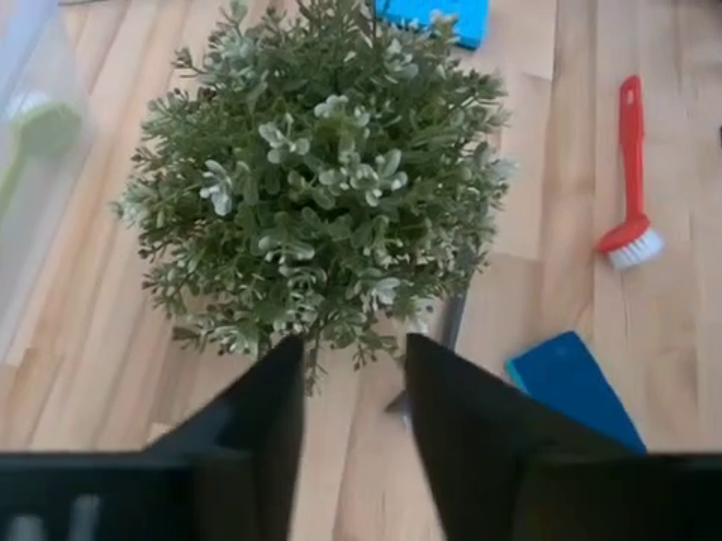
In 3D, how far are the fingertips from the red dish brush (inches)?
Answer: 14.6 in
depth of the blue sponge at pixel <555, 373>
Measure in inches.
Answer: 14.4 in
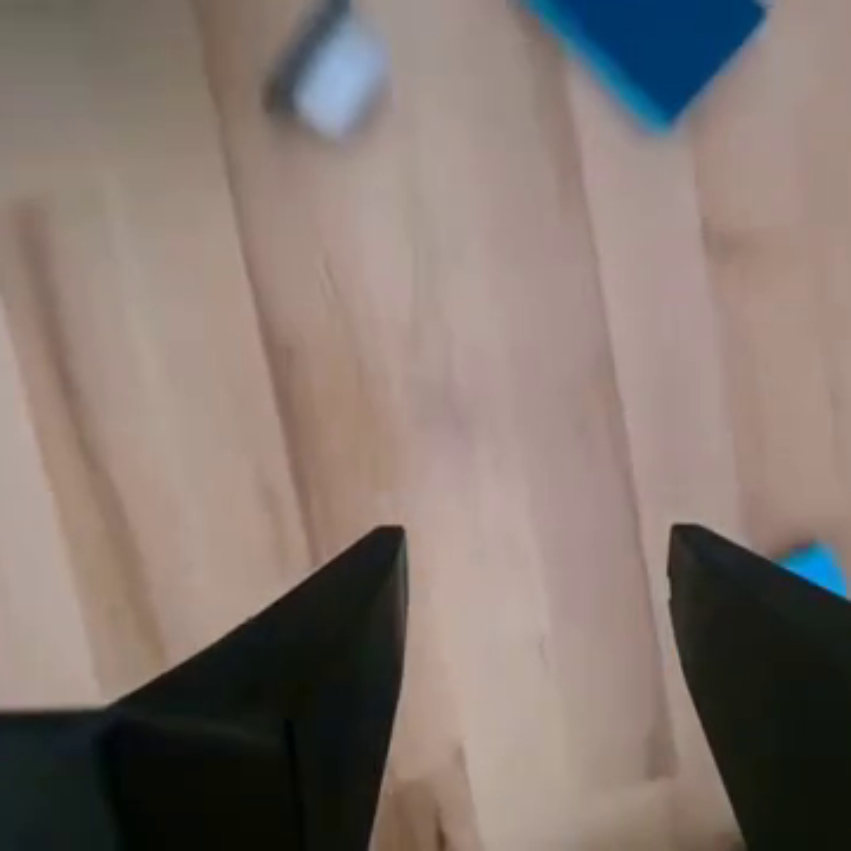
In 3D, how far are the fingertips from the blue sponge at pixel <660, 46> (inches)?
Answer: 10.1 in
